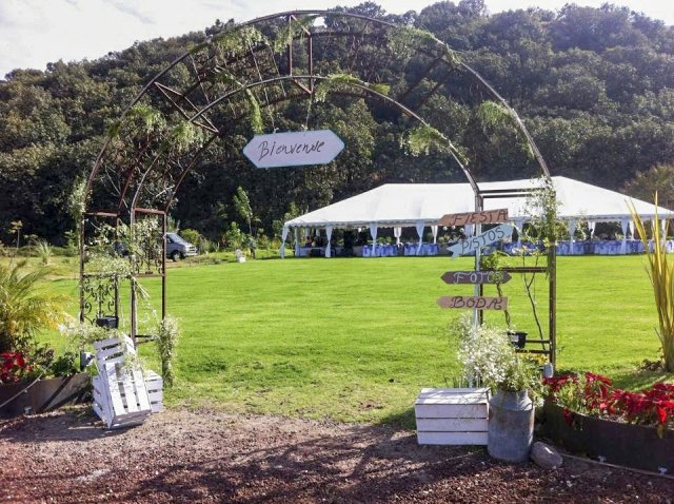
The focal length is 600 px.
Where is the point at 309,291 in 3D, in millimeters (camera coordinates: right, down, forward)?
(-620, 877, 13438)

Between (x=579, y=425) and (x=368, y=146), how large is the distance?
3714 centimetres

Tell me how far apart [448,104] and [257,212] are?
555 inches

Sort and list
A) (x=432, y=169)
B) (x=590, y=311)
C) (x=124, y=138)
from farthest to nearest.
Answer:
(x=432, y=169) → (x=590, y=311) → (x=124, y=138)

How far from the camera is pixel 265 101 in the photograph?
256 inches

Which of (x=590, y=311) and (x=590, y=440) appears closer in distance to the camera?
(x=590, y=440)

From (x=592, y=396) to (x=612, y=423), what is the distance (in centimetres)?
31

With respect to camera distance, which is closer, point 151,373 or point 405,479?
point 405,479

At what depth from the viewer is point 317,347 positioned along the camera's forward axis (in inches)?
299

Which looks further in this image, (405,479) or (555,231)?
(555,231)

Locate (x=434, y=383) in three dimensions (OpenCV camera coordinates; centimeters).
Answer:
(97, 130, 602)

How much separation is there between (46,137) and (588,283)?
39075 mm

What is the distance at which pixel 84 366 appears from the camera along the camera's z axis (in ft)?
19.9

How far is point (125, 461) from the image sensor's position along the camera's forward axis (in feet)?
13.8

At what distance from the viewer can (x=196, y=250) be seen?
29562 mm

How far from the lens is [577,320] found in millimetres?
8891

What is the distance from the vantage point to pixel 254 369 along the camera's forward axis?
6.85 meters

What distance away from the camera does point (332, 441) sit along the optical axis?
4504 millimetres

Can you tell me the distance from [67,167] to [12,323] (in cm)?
3560

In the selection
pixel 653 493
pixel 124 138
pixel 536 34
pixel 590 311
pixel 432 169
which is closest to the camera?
pixel 653 493

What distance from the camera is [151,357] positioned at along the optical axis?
752 cm

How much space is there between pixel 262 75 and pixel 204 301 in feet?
19.6

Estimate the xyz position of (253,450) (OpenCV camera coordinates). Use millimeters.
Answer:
(-604, 1431, 4359)
